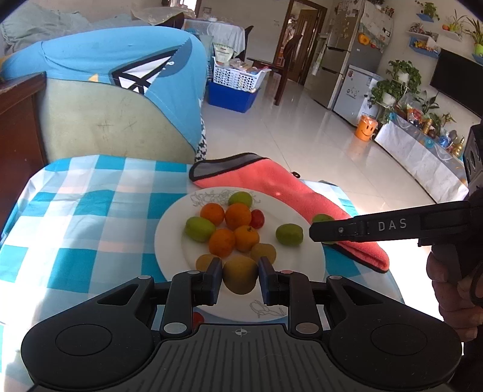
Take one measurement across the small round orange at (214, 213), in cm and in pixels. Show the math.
Real span ≈ 2.9 cm
Edges: (203, 206), (223, 219)
Span in the image = √((223 − 203)² + (219 − 206)²) = 24 px
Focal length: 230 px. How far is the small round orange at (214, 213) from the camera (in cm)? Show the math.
Distance from the camera = focal length × real span / span in the image = 230 × 2.9 / 24 = 27.8 cm
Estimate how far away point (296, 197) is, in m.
0.34
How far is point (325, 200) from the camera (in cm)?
32.8
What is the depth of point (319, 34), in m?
3.15
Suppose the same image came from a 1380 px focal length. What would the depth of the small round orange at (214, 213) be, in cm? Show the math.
Distance from the camera = focal length × real span / span in the image = 1380 × 2.9 / 24 = 166.8 cm
